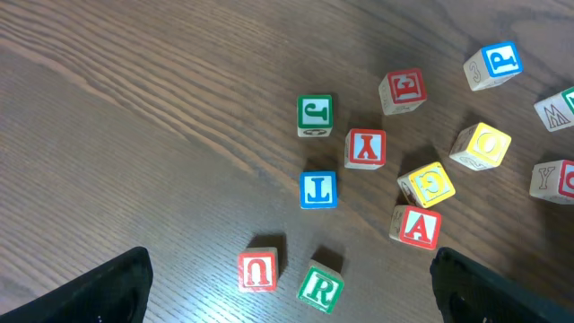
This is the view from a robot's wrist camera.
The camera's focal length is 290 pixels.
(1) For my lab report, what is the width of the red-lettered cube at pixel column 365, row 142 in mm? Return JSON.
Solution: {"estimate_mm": 33}
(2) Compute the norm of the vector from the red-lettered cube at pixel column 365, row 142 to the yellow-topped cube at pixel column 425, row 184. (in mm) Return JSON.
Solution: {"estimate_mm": 60}
